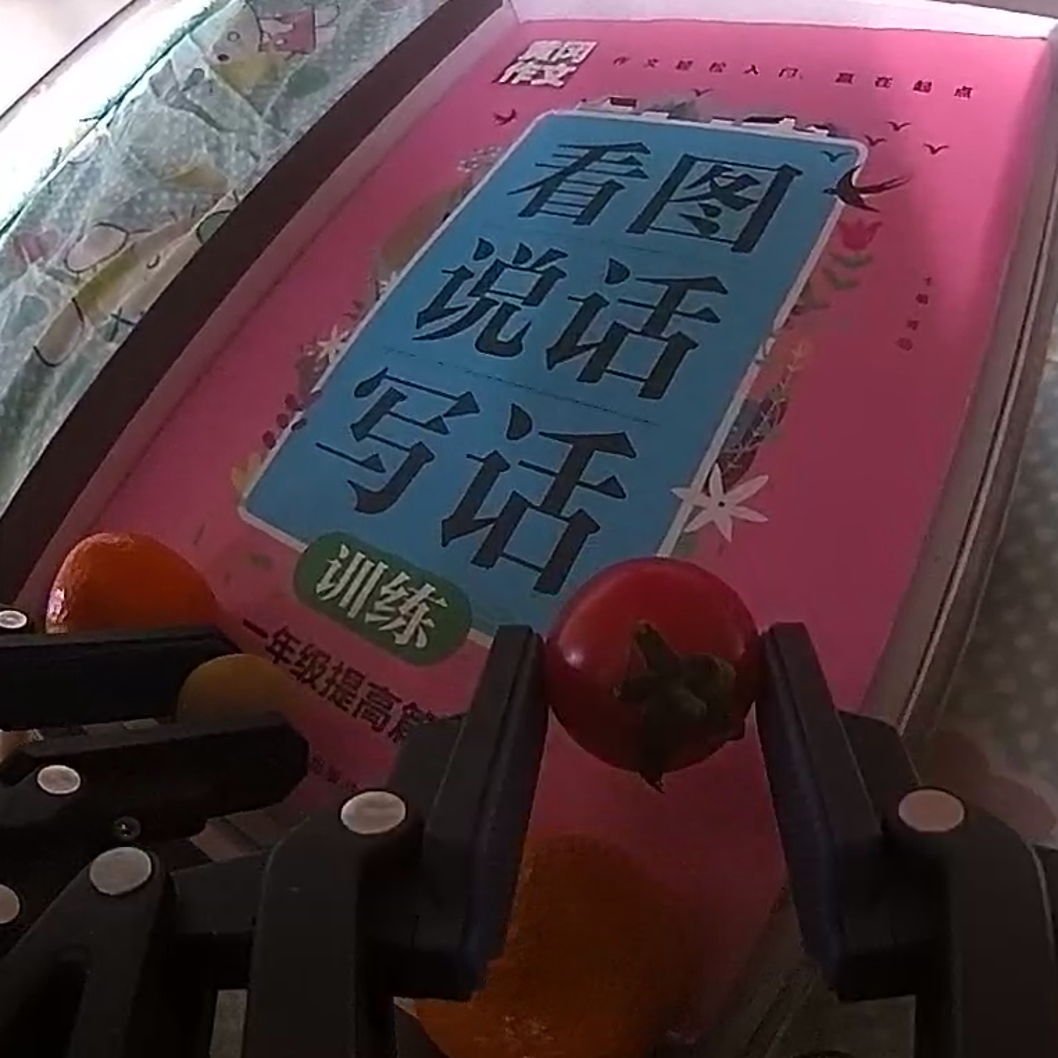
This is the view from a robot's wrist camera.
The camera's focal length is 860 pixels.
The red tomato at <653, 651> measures 30 millimetres across.
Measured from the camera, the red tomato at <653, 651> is 108 millimetres away.
